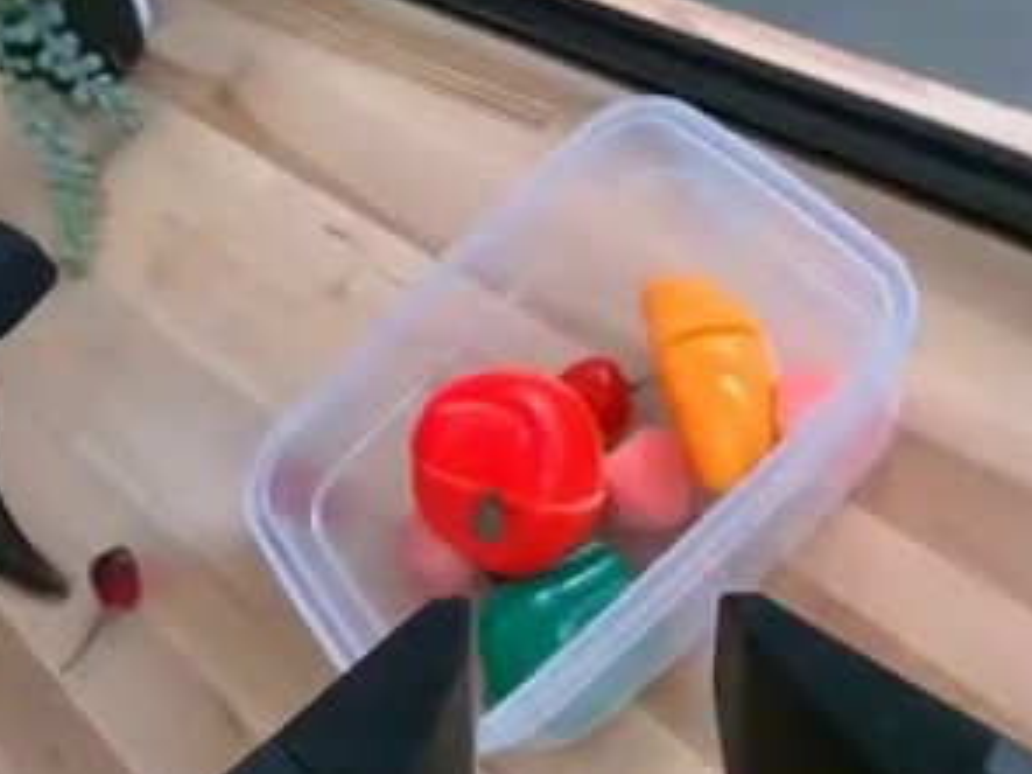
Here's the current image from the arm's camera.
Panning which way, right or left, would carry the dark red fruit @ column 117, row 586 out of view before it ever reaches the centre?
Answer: Right
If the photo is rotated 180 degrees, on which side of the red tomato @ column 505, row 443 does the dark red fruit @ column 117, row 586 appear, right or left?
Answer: Right
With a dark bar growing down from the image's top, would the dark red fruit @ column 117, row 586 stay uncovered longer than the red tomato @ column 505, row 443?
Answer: Yes
